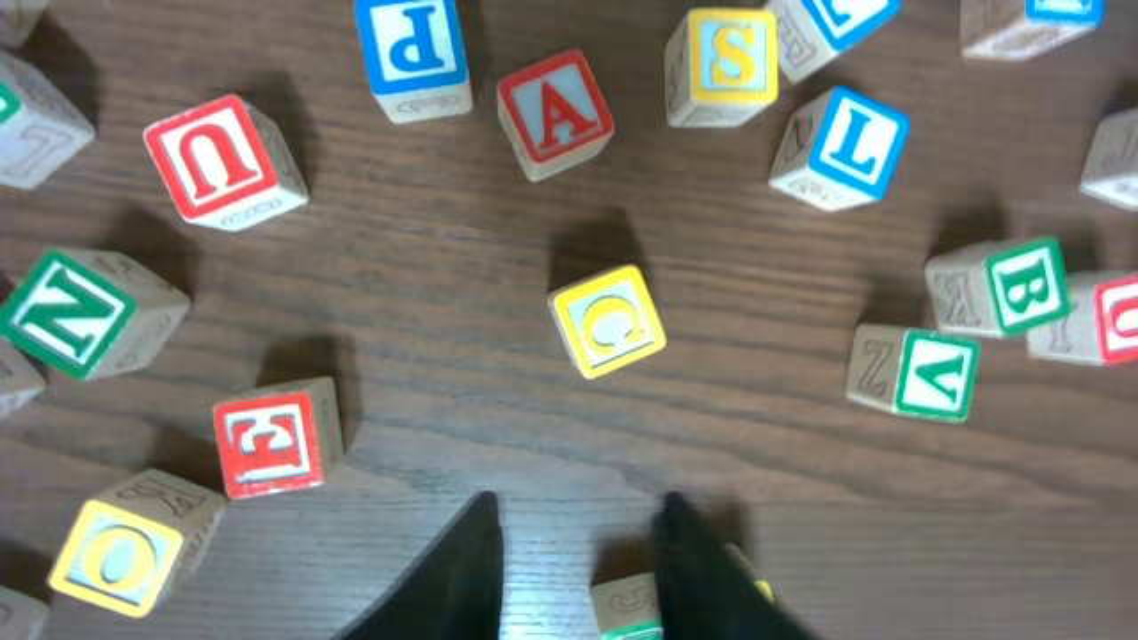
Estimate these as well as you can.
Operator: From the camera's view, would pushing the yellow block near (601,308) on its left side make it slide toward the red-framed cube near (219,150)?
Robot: no
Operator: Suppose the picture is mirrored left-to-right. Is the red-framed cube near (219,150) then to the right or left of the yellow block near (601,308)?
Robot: right
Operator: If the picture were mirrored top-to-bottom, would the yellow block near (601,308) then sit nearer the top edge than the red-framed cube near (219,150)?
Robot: yes
